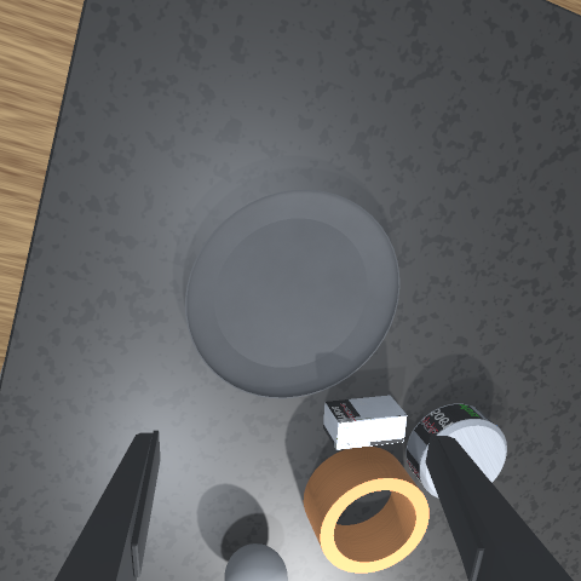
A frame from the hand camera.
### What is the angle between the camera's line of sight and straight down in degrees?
26 degrees

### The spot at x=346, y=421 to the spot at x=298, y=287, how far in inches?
4.7 inches

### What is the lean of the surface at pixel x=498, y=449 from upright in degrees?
89 degrees

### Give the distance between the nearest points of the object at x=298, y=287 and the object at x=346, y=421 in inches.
0.8 inches

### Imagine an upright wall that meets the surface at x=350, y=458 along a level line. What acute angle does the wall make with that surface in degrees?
0 degrees

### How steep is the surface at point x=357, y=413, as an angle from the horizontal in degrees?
90 degrees

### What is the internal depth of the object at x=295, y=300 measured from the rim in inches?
0.4 inches

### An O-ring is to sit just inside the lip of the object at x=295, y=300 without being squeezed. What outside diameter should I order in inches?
6.8 inches

